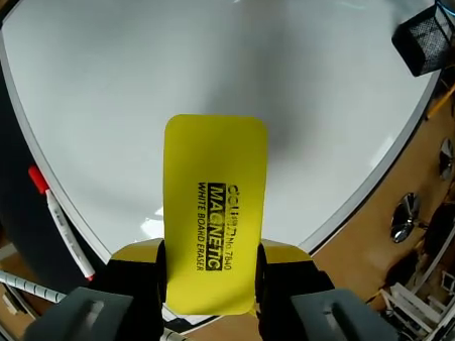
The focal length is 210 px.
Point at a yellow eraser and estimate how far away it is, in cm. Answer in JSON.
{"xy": [213, 152], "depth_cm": 9.2}
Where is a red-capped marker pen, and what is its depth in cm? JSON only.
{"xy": [70, 240], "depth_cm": 19.4}
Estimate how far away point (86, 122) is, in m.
0.196
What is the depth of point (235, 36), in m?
0.196
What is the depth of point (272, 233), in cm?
19.9
